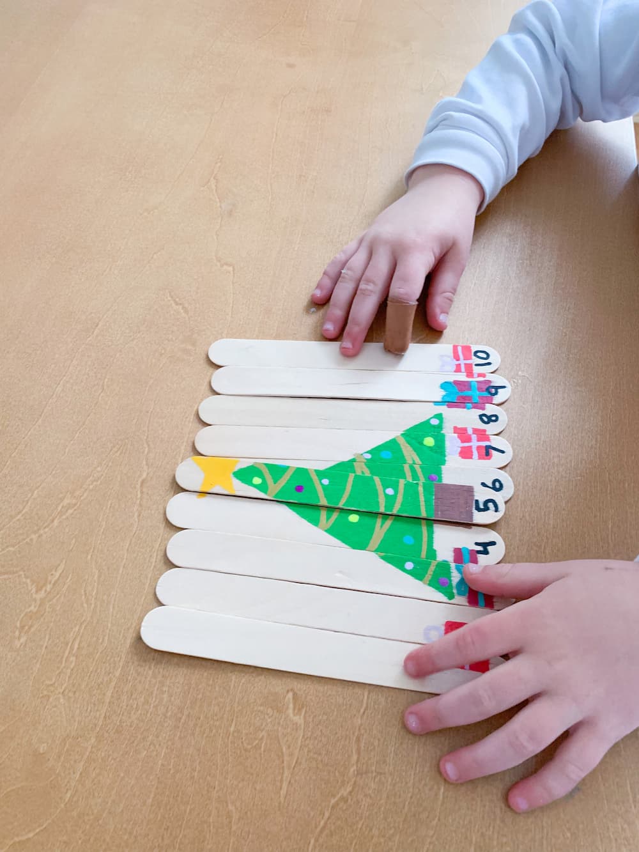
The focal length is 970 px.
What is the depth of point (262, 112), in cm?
58.8
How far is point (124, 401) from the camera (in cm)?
46.4
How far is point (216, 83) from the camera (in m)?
0.607
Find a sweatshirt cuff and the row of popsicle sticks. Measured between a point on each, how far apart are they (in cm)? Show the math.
Sweatshirt cuff: pixel (462, 158), depth ≈ 51.9 cm
Row of popsicle sticks: pixel (300, 560), depth ≈ 41.1 cm
Offset across the image ≈ 21.8 cm
Depth offset = 51.9 − 41.1 = 10.8 cm
Total distance = √(offset across the image² + depth offset²) = √(21.8² + 10.8²) = 24.3 cm
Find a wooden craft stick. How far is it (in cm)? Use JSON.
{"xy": [289, 647], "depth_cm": 39.2}
